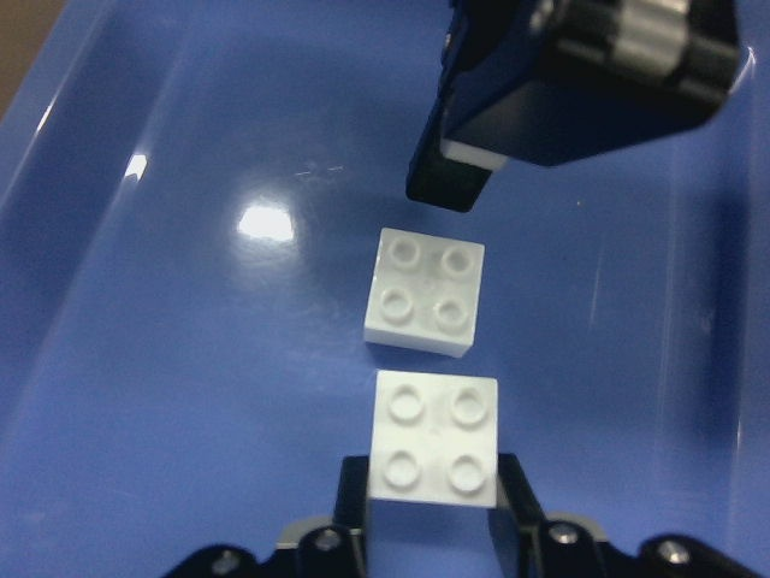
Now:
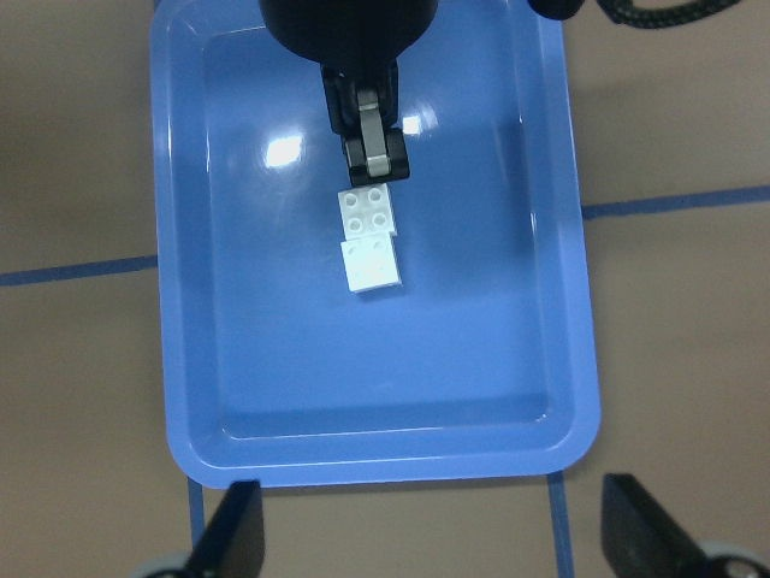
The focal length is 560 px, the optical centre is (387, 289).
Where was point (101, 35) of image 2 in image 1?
out of view
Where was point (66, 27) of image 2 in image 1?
out of view
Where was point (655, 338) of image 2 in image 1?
out of view
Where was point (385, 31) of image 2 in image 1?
moved
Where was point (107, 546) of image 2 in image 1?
out of view
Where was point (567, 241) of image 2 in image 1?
out of view
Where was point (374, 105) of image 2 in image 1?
moved
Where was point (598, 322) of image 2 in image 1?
out of view
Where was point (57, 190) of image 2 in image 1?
out of view
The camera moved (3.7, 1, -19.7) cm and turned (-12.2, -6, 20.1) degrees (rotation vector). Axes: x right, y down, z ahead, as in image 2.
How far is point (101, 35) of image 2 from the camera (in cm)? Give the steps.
In image 1: out of view, so can't triangulate
Estimated depth: about 41.0 cm
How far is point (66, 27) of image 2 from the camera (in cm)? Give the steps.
In image 1: out of view, so can't triangulate
Estimated depth: about 41.4 cm
